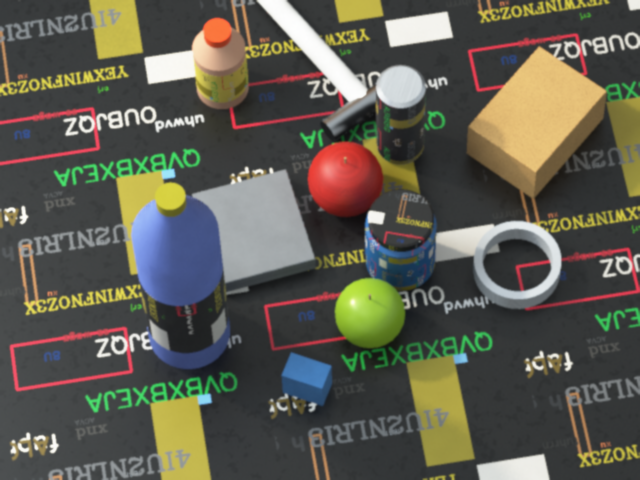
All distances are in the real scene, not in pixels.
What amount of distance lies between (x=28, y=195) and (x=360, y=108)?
14.95 inches

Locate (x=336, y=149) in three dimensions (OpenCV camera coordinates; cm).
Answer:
(1.8, -9.8, 307.7)

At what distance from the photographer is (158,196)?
9.131 ft

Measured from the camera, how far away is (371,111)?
3.160 metres

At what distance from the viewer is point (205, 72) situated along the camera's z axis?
312.1 cm

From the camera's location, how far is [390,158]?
313.6 cm

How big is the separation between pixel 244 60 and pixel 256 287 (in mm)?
254

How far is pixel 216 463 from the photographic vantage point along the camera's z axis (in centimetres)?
298.9

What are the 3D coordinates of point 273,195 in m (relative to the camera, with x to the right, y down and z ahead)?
(-0.051, -0.049, 3.107)

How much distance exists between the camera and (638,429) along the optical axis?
299.8cm

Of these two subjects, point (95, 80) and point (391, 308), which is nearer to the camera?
point (391, 308)

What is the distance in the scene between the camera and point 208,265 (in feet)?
9.362

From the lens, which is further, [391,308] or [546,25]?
[546,25]

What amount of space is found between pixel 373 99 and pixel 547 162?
21.4cm

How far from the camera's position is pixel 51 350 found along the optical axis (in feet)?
10.017

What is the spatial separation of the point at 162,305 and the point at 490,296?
37.7 cm

